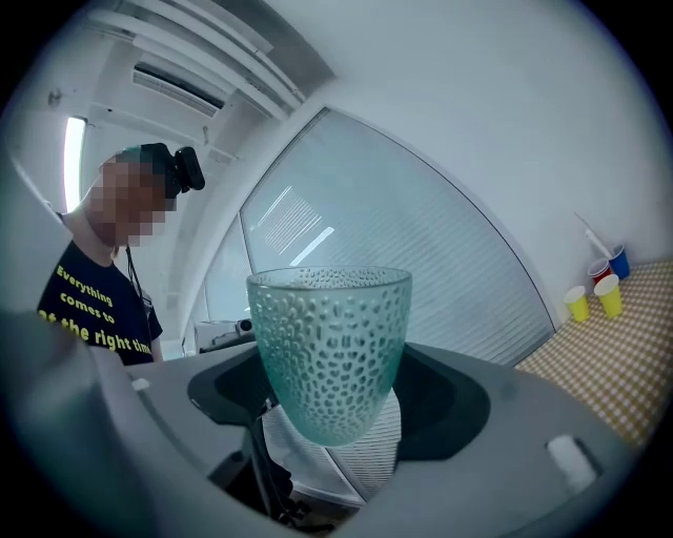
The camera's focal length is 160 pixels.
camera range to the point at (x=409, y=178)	51.5 cm
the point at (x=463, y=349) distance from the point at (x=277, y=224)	103.3 cm
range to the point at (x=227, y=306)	114.6 cm
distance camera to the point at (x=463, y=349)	38.5 cm
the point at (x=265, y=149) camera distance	109.1 cm
